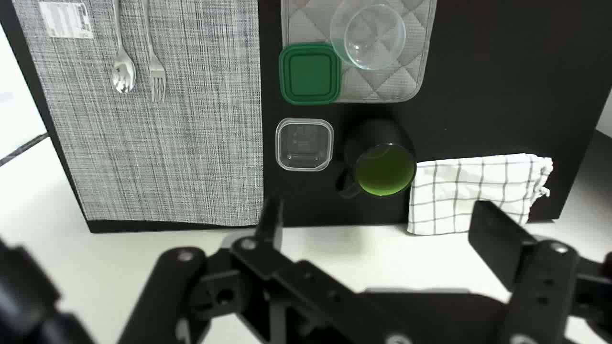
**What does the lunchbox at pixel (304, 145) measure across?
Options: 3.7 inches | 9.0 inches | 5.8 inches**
3.7 inches

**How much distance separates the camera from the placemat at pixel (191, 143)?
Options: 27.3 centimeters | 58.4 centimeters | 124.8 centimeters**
58.4 centimeters

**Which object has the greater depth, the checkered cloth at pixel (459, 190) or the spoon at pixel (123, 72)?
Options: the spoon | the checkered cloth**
the checkered cloth

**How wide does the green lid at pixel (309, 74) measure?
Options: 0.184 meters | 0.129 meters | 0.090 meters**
0.090 meters

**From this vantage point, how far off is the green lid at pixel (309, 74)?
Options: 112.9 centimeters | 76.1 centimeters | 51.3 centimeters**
51.3 centimeters

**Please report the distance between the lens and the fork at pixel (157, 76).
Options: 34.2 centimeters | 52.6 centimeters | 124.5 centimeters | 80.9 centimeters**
52.6 centimeters

